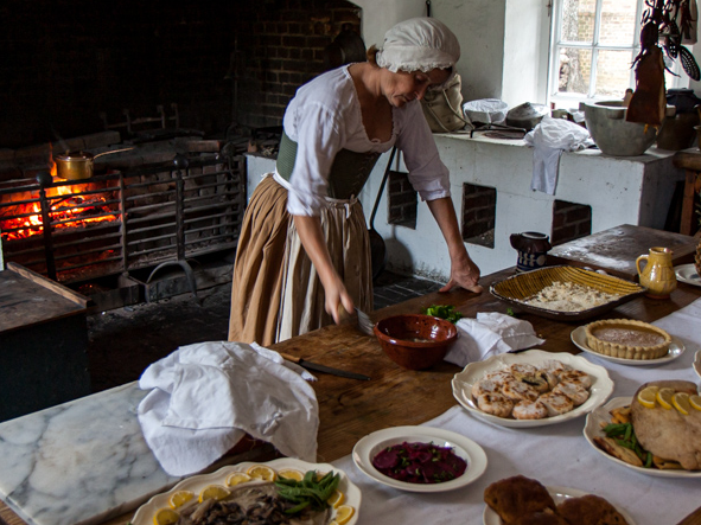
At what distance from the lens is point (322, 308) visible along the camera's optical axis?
2.87m

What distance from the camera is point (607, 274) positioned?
2780mm

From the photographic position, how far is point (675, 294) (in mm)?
2708

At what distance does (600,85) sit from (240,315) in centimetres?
362

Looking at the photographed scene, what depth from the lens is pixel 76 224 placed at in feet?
16.2

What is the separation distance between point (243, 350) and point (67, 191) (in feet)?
11.6

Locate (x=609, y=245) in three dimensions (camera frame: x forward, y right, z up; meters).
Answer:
(3.18, 0.99, 0.06)

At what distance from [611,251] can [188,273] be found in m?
2.87

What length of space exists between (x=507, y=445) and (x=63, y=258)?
3.63 m

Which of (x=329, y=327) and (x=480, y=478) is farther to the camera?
(x=329, y=327)

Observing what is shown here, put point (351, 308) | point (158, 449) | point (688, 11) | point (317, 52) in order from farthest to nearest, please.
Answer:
point (317, 52), point (688, 11), point (351, 308), point (158, 449)

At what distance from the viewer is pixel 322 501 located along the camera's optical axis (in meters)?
1.44

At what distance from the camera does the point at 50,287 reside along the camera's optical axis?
363cm

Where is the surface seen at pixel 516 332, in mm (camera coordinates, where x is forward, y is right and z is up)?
(2168, 434, -182)

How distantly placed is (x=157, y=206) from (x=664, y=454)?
408 centimetres

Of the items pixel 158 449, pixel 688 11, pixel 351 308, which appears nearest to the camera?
pixel 158 449

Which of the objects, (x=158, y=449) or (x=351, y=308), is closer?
(x=158, y=449)

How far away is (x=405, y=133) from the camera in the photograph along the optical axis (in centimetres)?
280

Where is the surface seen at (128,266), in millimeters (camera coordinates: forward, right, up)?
(5089, -1388, -22)

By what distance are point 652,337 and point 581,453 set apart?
651mm

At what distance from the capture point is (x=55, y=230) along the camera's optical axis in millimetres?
4736

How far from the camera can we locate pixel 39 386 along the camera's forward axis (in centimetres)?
343

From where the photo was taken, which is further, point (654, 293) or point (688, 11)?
point (688, 11)
